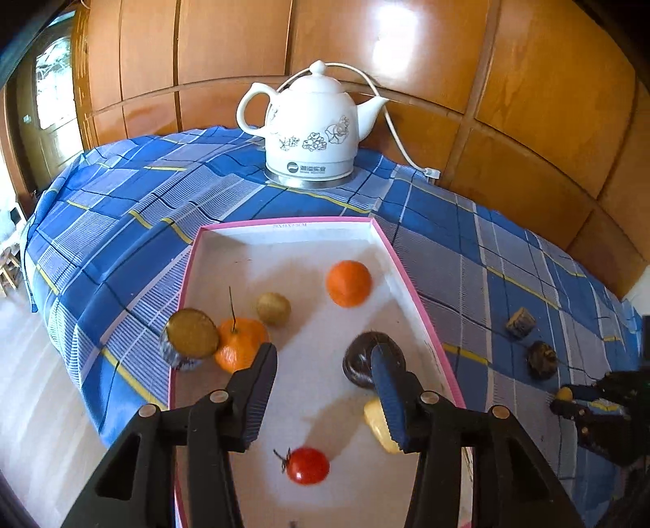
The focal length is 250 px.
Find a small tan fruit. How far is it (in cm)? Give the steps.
Pixel: (274, 308)
Opposite edges: (256, 309), (291, 309)
Size in the image = 291 - 256 = 35 px
Physical size ~ 2.9 cm
Depth = focal length * physical size / size in the image = 250 * 2.9 / 35 = 20.7 cm
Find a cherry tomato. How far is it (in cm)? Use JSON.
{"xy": [307, 466], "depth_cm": 11.2}
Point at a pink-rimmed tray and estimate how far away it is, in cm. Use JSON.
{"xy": [311, 365], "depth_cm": 17.9}
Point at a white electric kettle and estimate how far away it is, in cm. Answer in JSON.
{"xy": [310, 130], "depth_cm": 29.3}
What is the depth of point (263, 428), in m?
0.144
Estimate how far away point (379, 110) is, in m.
0.311
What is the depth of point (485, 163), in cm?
38.8
